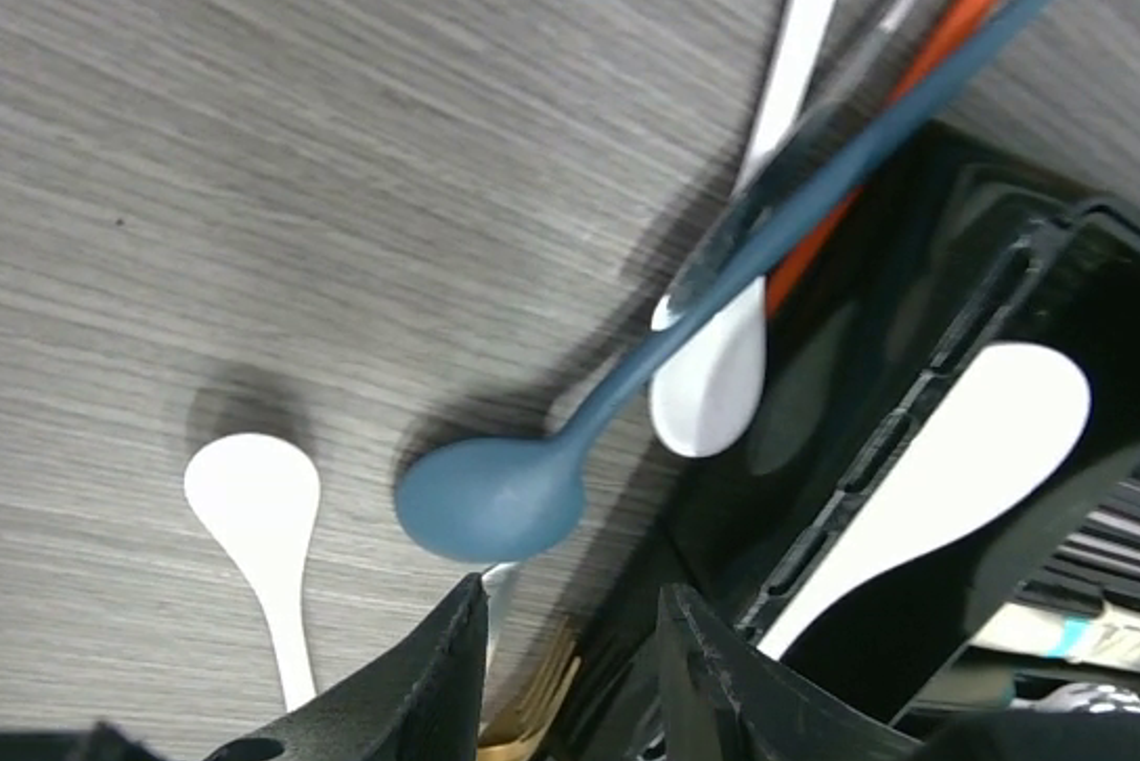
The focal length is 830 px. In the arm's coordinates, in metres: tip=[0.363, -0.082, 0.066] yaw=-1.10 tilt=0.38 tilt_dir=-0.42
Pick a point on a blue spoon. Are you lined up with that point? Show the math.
Blue spoon: pixel (485, 497)
Spot straight below the gripper: (527, 473)
Error right in the picture ≈ -0.009 m
Error up in the picture ≈ -0.006 m
Picture right, in the arm's axes = (cos(yaw), sin(yaw)) = (cos(-1.10), sin(-1.10)) = (0.454, -0.891)
Picture up, in the arm's axes = (-sin(yaw), cos(yaw)) = (0.891, 0.454)
Move = error right × picture right + error up × picture up = -0.009 × (0.454, -0.891) + (-0.006) × (0.891, 0.454) = (-0.009, 0.005) m
Target = tip + move = (0.363, -0.082) + (-0.009, 0.005) = (0.354, -0.077) m
Length of the move = √((-0.009)² + 0.005²) = 0.010 m
Lined up (within 0.02 m)? 0.010 < 0.02, so yes
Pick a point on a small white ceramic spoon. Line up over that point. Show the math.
Small white ceramic spoon: pixel (252, 485)
Spot straight below the gripper: (527, 473)
Error right in the picture ≈ -0.055 m
Error up in the picture ≈ 0.006 m
Picture right, in the arm's axes = (cos(yaw), sin(yaw)) = (cos(-1.10), sin(-1.10)) = (0.454, -0.891)
Picture up, in the arm's axes = (-sin(yaw), cos(yaw)) = (0.891, 0.454)
Move = error right × picture right + error up × picture up = -0.055 × (0.454, -0.891) + 0.006 × (0.891, 0.454) = (-0.020, 0.052) m
Target = tip + move = (0.363, -0.082) + (-0.020, 0.052) = (0.343, -0.030) m
Length of the move = √((-0.020)² + 0.052²) = 0.056 m
Lined up before the move (within 0.02 m)? 0.056 ≥ 0.02, so no
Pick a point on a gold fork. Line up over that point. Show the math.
Gold fork: pixel (508, 743)
Spot straight below the gripper: (527, 473)
Error right in the picture ≈ -0.008 m
Error up in the picture ≈ -0.100 m
Picture right, in the arm's axes = (cos(yaw), sin(yaw)) = (cos(-1.10), sin(-1.10)) = (0.454, -0.891)
Picture up, in the arm's axes = (-sin(yaw), cos(yaw)) = (0.891, 0.454)
Move = error right × picture right + error up × picture up = -0.008 × (0.454, -0.891) + (-0.100) × (0.891, 0.454) = (-0.093, -0.038) m
Target = tip + move = (0.363, -0.082) + (-0.093, -0.038) = (0.270, -0.120) m
Length of the move = √((-0.093)² + (-0.038)²) = 0.100 m
Lined up before the move (within 0.02 m)? 0.100 ≥ 0.02, so no
